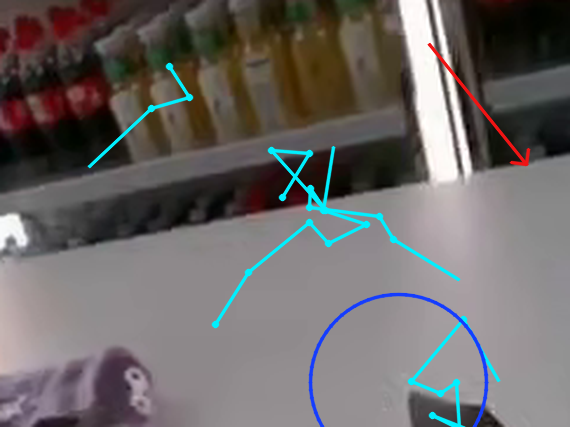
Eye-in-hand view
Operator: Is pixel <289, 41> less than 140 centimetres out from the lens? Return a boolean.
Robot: True
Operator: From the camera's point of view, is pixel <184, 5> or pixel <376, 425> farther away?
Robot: Pixel <184, 5> lies farther out.
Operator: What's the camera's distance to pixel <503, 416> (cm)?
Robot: Roughly 30 centimetres from the viewpoint.
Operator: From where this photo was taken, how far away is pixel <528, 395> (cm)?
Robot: Looks like 31 centimetres.
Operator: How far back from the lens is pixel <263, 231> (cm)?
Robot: Somewhere near 56 centimetres.
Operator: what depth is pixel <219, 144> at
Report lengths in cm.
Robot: Looks like 113 centimetres.
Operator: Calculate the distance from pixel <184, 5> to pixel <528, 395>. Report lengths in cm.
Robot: Close to 101 centimetres.
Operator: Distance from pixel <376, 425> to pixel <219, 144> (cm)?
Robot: Around 85 centimetres.
